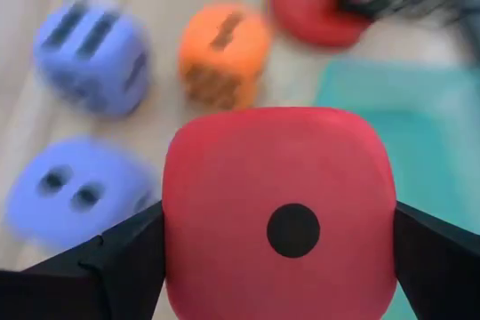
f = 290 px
With zero at the image's left edge, would a horizontal ruler reading at the purple die near column 91, row 52 exceed one at the orange die near column 225, row 44?
no

If paint floods the photo upward from the bottom, does the red die near column 280, row 198 stay clear of it longer than the orange die near column 225, row 44?
no

Dragging the purple die near column 91, row 52 to the right in the image: away from the centre or toward the centre?
toward the centre

Picture a shutter sliding down over the image from the top. Which gets covered first: the purple die near column 91, row 52 or the red die near column 280, row 198?
the purple die

To touch the orange die near column 225, row 44, would the camera have to travel farther than the red die near column 280, row 198 is from it?
yes

